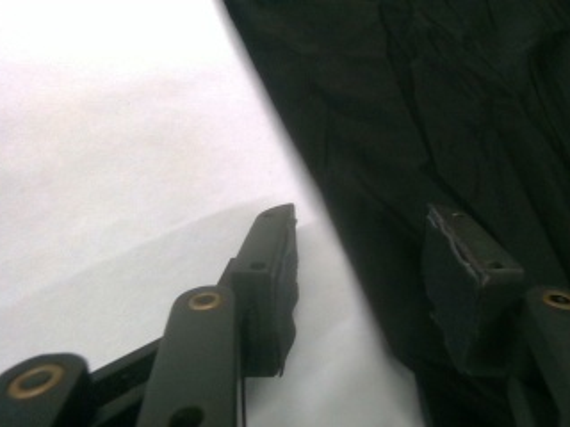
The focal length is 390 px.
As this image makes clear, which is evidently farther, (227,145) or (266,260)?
(227,145)

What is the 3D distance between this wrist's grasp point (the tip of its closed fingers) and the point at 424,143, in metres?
0.044

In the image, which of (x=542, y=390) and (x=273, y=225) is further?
(x=273, y=225)

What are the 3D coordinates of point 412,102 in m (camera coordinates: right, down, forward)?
(0.048, -0.042, 0.140)

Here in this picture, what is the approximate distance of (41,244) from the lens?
4.00 inches

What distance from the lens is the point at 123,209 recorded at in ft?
0.360

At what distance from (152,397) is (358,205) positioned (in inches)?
2.75

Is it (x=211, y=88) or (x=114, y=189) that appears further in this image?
(x=211, y=88)

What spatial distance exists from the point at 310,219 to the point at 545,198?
102 mm

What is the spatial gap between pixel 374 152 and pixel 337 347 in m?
0.059

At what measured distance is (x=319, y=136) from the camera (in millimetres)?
116

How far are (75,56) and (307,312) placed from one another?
10.7cm

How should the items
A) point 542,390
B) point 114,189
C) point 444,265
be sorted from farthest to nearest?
point 114,189 > point 444,265 > point 542,390

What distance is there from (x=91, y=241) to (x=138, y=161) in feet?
0.087

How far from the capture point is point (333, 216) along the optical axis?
0.102 meters

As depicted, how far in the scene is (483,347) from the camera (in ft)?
0.221

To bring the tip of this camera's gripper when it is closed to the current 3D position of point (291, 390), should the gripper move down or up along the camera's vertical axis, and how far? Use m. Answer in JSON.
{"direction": "down", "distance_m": 0.043}

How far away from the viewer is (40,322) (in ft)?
0.309

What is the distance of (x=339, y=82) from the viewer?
5.21 inches

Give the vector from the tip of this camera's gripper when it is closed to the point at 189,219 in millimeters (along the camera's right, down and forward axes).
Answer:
(-47, 0, 2)

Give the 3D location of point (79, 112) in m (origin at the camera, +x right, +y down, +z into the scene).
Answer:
(-0.060, -0.030, 0.120)

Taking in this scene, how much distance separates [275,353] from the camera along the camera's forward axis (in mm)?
70

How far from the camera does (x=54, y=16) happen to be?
13.2 cm

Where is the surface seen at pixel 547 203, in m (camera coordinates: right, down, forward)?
(0.102, -0.004, 0.140)

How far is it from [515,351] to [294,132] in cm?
8.3

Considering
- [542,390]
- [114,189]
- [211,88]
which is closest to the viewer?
[542,390]

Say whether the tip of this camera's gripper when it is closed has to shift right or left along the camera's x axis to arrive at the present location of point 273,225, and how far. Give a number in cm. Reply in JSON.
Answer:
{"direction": "left", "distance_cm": 2.3}
